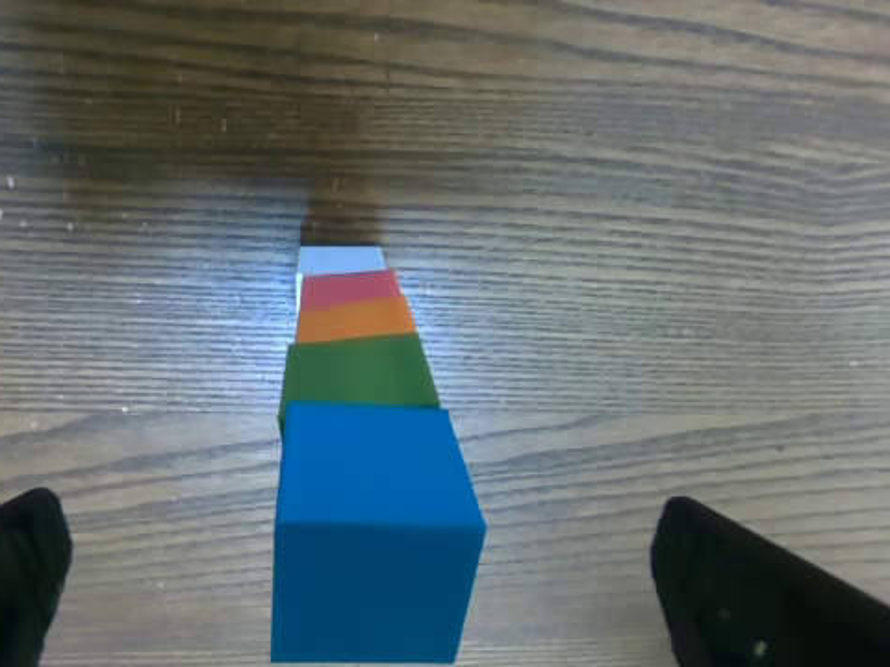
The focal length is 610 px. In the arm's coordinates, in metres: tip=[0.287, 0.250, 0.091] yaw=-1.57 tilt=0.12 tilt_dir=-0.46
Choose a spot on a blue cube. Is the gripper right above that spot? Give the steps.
Blue cube: at (379, 540)
Going straight down, the gripper lands at: (358, 526)
Error right in the image ≈ 0.002 m
Error up in the image ≈ 0.010 m, after correcting for the viewing angle (in raw pixels, the point is below the landing spot)
Image right, in the arm's axes = (cos(yaw), sin(yaw)) = (cos(-1.57), sin(-1.57)) = (0.001, -1.000)
Image up, in the arm's axes = (-sin(yaw), cos(yaw)) = (1.000, 0.001)
Move = error right × image right + error up × image up = 0.002 × (0.001, -1.000) + 0.010 × (1.000, 0.001) = (0.010, -0.002) m
Goal = tip + move = (0.287, 0.250) + (0.010, -0.002) = (0.297, 0.248) m
Distance to move = √(0.010² + (-0.002)²) = 0.010 m
Lined up (within 0.02 m)? 0.010 < 0.02, so yes
